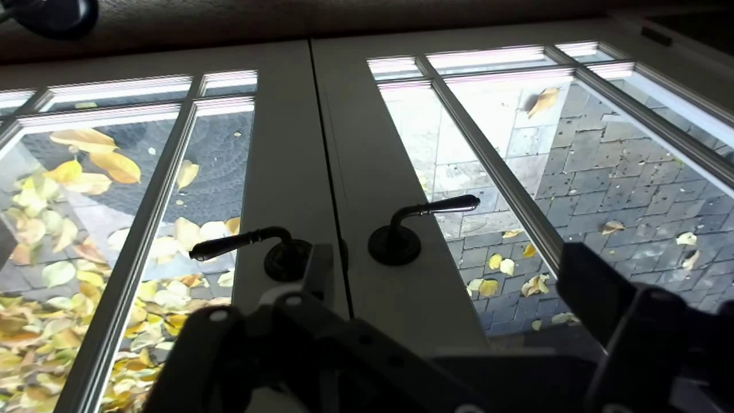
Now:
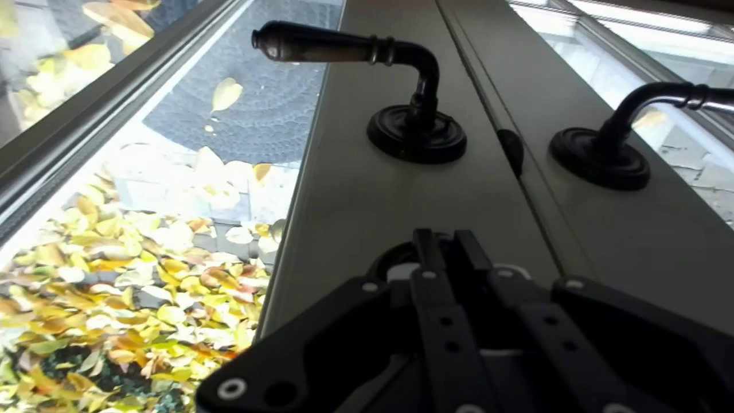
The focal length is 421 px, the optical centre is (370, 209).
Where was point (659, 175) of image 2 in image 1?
[427, 245]
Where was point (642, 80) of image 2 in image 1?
[466, 136]
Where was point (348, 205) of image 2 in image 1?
hidden
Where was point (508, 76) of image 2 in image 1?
[356, 183]
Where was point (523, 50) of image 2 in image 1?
[373, 147]
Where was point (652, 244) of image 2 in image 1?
[407, 298]
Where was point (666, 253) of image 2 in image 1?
[412, 302]
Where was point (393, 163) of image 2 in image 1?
[279, 284]
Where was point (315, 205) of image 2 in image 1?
hidden
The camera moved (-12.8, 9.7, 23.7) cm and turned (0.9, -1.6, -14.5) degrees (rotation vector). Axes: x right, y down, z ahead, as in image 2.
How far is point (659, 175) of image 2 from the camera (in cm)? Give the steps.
Match in image 1: (427, 245)
Lens distortion: small
With the camera's turn undone = (427, 245) rotated by (-0.9, 1.6, 14.5) degrees = (427, 266)
Parallax in x = 427 − 659 = -232 px
Pixels from centre = 427 − 370 = 57 px
Depth = (focal length × move right − pixels from centre × move ahead) / parallax = (421 × (-12.8) − 57 × 23.7) / (-232) = (-5388.8 − 1350.9) / (-232) = -6739.7 / (-232) = 29.1 cm
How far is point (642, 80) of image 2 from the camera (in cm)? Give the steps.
Match in image 1: (466, 136)
Lens distortion: small
With the camera's turn undone = (466, 136) rotated by (-0.9, 1.6, 14.5) degrees = (493, 170)
Parallax in x = 493 − 642 = -149 px
Pixels from centre = 493 − 370 = 123 px
Depth = (focal length × move right − pixels from centre × move ahead) / parallax = (421 × (-12.8) − 123 × 23.7) / (-149) = (-5388.8 − 2915.1) / (-149) = -8303.9 / (-149) = 55.7 cm
